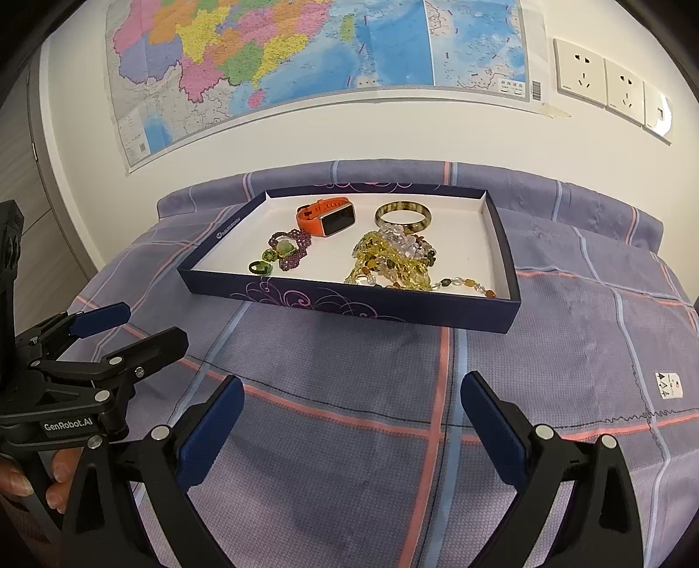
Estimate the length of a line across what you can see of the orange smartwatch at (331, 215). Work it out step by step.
Real span ≈ 6.2 cm
Opposite edges: (299, 227), (353, 207)
Apparent span = sqrt((353 - 299)^2 + (227 - 207)^2) = 58 px
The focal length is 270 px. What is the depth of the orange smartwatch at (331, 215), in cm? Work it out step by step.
Distance = focal length * real span / apparent span = 270 * 6.2 / 58 = 28.9 cm
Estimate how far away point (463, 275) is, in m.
0.21
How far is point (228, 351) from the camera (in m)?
0.18
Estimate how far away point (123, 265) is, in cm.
32.9
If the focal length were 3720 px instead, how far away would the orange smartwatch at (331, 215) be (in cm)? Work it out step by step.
Distance = focal length * real span / apparent span = 3720 * 6.2 / 58 = 397.7 cm
